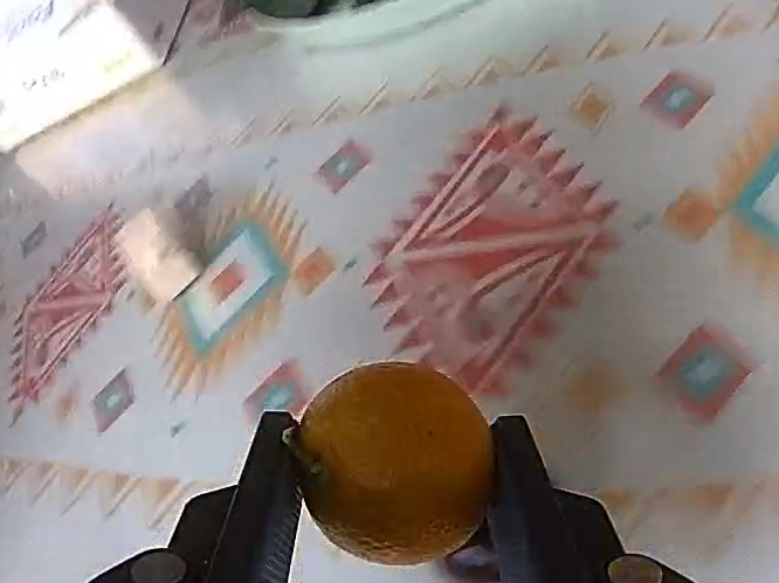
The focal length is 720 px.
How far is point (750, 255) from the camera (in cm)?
15.5
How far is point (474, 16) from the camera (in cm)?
26.6
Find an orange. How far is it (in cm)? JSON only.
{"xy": [393, 451], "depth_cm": 10.4}
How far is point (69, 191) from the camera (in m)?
0.34
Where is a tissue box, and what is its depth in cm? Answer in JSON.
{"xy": [88, 40], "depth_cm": 35.5}
